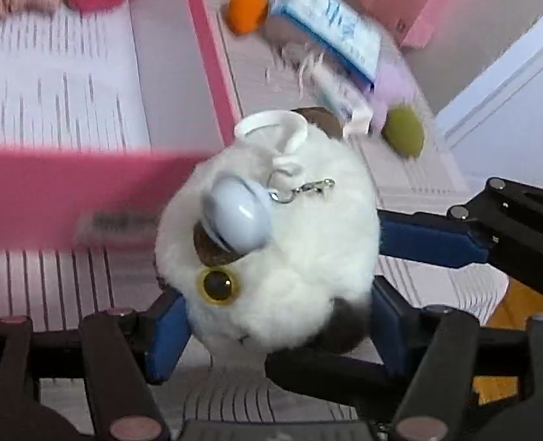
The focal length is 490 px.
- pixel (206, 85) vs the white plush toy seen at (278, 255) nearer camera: The white plush toy seen at (278, 255)
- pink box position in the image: (9, 183)
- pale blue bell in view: Yes
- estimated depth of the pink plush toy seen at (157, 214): Not visible
